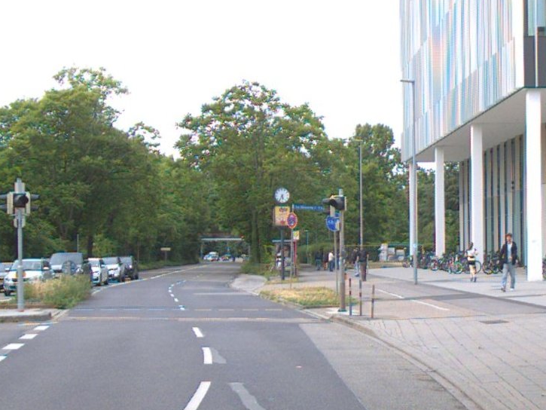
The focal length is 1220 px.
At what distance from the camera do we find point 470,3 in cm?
6466

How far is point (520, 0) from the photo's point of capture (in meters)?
53.2

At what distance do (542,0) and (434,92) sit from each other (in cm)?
2452

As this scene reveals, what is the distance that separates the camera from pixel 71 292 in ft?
133

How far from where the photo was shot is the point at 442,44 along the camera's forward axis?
74284mm

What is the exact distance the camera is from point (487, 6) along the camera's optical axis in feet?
197

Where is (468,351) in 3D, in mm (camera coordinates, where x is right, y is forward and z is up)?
(3085, 18977, -2202)

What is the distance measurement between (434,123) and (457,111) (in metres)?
9.32

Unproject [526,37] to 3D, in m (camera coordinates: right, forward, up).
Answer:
(11.14, 53.24, 7.04)

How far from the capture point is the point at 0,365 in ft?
57.1

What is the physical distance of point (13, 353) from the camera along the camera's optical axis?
19.8m

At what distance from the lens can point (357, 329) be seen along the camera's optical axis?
25689 millimetres

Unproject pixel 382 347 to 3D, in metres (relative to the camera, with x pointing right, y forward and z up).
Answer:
(1.89, 20.81, -2.33)

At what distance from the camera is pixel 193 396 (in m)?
13.3

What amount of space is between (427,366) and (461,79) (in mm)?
52398
